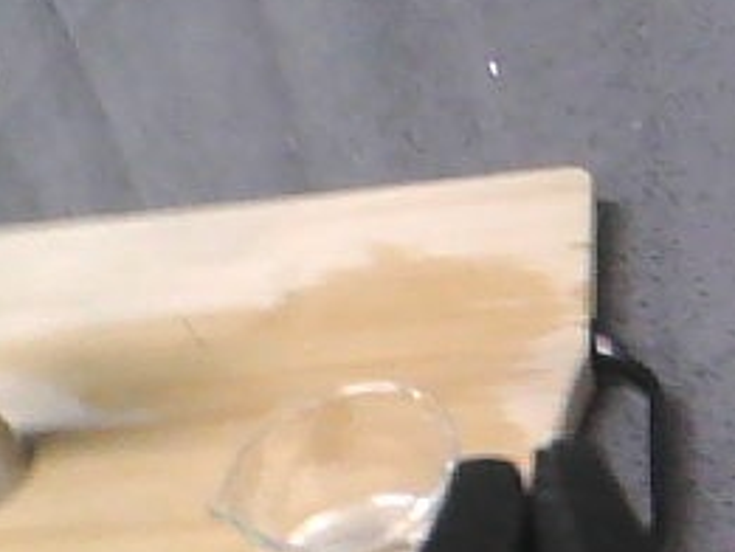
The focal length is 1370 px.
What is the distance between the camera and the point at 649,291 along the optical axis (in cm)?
43.5

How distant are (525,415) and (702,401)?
54 mm

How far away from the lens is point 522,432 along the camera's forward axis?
37.1 cm

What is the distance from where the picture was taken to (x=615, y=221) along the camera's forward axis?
1.545ft

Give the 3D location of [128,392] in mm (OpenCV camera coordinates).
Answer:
(-71, 34, 430)

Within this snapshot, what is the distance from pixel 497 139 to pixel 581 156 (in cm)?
3.9

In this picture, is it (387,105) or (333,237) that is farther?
(387,105)

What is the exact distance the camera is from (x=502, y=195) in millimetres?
466

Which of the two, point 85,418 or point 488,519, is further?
point 85,418

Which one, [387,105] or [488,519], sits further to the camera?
[387,105]

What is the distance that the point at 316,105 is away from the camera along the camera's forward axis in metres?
0.59

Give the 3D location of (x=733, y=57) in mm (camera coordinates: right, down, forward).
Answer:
(148, -88, 542)

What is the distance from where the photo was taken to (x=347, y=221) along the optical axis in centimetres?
47.9

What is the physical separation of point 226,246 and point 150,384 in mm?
70

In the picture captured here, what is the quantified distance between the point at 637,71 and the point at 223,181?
17.3cm

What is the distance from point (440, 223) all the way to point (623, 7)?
0.20 m

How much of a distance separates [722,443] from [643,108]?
0.19m

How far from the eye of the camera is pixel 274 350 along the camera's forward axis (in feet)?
1.41

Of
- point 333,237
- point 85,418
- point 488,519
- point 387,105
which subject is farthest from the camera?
point 387,105

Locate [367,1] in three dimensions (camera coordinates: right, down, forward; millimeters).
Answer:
(0, -134, 671)

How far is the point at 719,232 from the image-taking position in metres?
0.45

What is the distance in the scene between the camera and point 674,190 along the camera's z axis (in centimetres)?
47.6

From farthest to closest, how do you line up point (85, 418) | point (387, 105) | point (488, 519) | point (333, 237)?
point (387, 105)
point (333, 237)
point (85, 418)
point (488, 519)
